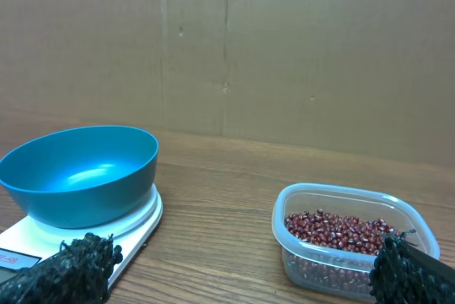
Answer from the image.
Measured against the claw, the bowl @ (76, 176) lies left.
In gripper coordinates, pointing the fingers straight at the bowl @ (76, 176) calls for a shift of 23.7 cm to the left and 11.7 cm down.
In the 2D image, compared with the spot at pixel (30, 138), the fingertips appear lower.
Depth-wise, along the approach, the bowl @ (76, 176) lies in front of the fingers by 25.2 cm.
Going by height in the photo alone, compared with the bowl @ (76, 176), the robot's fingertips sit lower.
